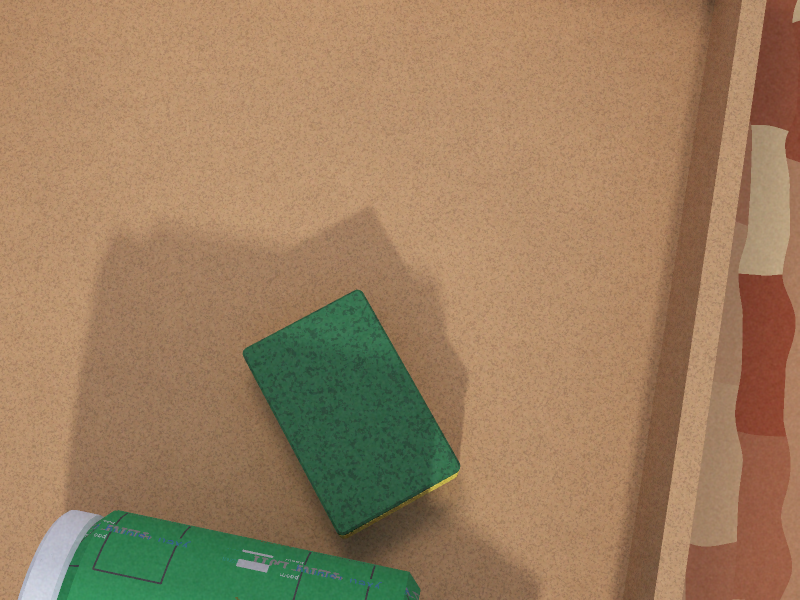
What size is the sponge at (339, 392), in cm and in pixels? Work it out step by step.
Physical size ≈ 9.7 cm
Edge pixels: (299, 320), (403, 506)
Size in pixels = √((403 − 299)² + (506 − 320)²) = 213 px
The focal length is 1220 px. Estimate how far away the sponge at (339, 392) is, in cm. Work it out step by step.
Distance = focal length × physical size ÷ size in pixels = 1220 × 9.7 ÷ 213 = 55.6 cm
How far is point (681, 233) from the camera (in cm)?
58.8
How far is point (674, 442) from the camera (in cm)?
50.0
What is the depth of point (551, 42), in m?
0.622
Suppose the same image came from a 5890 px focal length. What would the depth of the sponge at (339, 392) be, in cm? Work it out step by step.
Distance = focal length × physical size ÷ size in pixels = 5890 × 9.7 ÷ 213 = 268.2 cm
